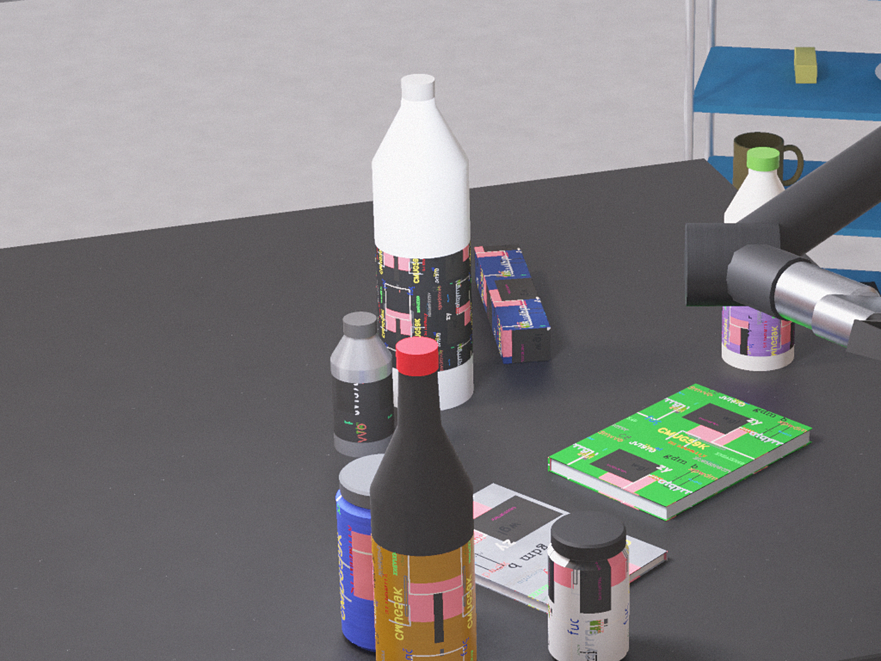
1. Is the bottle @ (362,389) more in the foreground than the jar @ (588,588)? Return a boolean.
False
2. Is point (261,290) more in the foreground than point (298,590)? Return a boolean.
False
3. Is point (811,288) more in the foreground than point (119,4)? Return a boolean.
True
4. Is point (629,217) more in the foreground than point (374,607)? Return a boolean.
False
